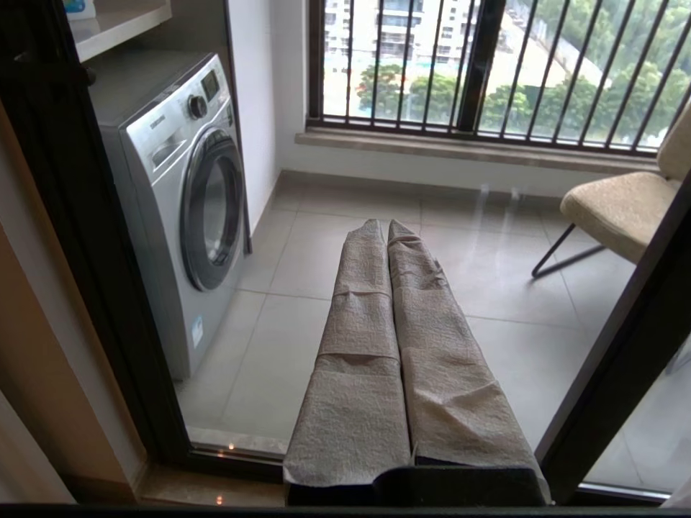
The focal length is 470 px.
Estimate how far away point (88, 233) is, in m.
0.758
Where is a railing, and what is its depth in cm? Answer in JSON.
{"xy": [572, 74], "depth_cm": 184.4}
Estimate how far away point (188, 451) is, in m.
1.152
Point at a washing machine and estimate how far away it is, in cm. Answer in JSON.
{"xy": [160, 88], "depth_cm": 105.3}
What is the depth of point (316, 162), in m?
2.058
